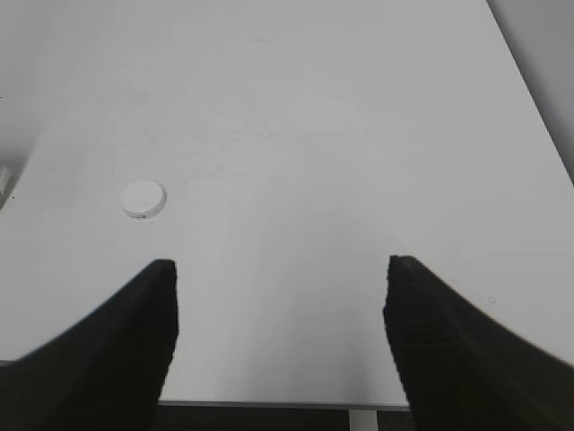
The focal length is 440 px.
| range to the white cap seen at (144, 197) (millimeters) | 408 |
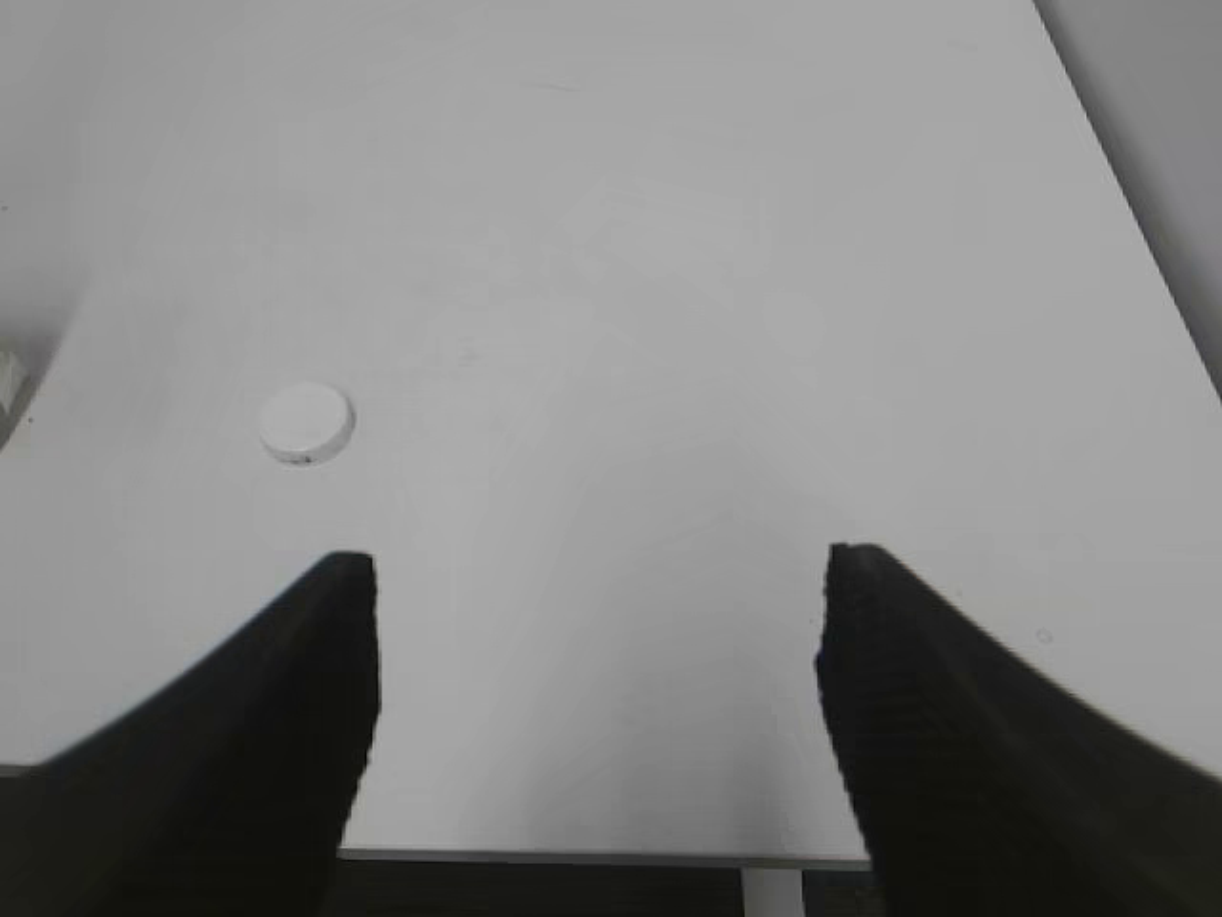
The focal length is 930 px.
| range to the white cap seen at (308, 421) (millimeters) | 409 |
